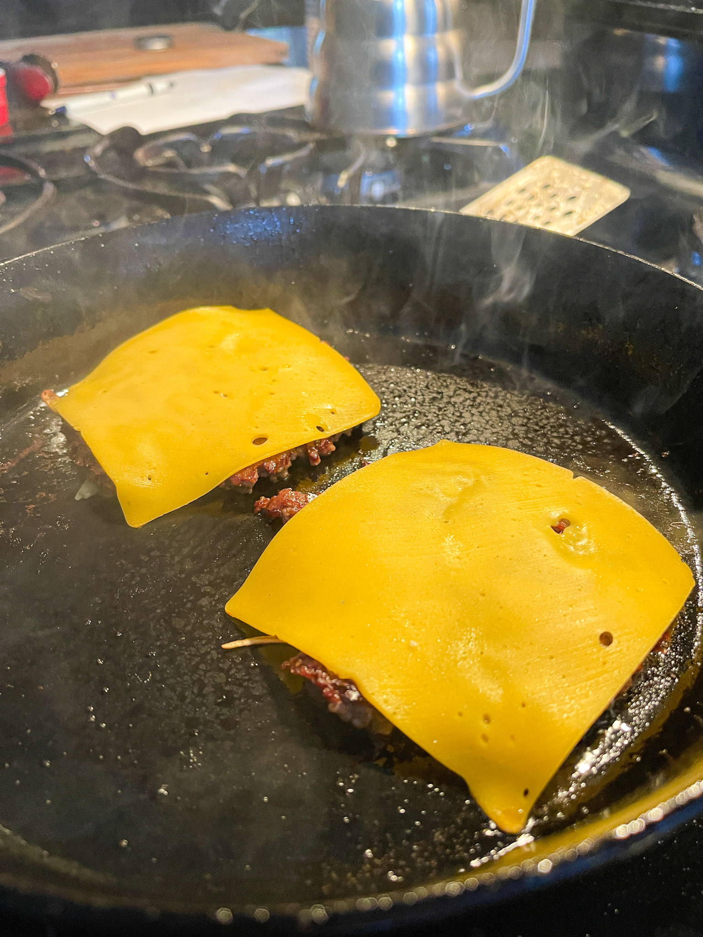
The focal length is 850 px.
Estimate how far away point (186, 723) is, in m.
0.200
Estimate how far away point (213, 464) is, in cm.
24.1
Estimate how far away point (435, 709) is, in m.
0.188
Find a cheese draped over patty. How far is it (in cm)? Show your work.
Location: (473, 607)
Endpoints: (263, 555), (650, 648)
Size in the image = √((650 − 263)² + (648 − 555)²) = 398 px
True size ≈ 9.5 cm
Distance = focal length × true size / size in the image = 850 × 9.5 / 398 = 20.3 cm
